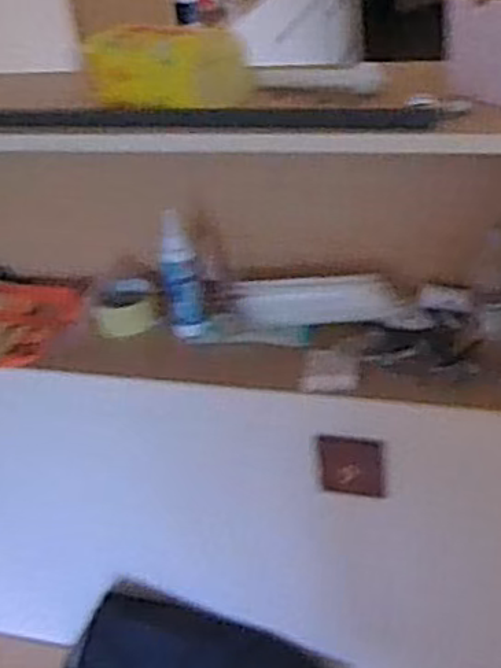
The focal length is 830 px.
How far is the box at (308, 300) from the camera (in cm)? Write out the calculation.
Opposite edges: (232, 305), (402, 300)
Physical size ~ 22.8 cm
Apparent size = sqrt((402 - 232)**2 + (305 - 300)**2) = 170 px
Depth = focal length * physical size / apparent size = 830 * 22.8 / 170 = 111.3 cm
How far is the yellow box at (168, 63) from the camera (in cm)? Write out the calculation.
Opposite edges: (84, 75), (251, 69)
Physical size ~ 17.8 cm
Apparent size = sqrt((251 - 84)**2 + (75 - 69)**2) = 167 px
Depth = focal length * physical size / apparent size = 830 * 17.8 / 167 = 88.5 cm
